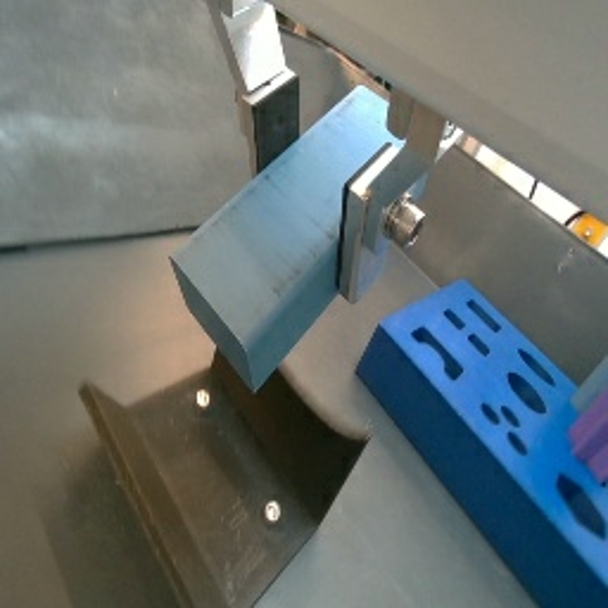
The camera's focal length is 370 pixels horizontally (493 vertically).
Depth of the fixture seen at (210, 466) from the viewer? 23.5 cm
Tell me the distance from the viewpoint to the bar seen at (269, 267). 11.5 cm
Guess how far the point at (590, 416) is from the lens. 33.9 cm
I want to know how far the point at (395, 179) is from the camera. 10.7 cm
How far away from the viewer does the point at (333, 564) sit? 23.6 cm
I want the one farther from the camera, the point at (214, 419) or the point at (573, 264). The point at (573, 264)
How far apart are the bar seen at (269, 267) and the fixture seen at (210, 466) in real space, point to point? 15.5 cm
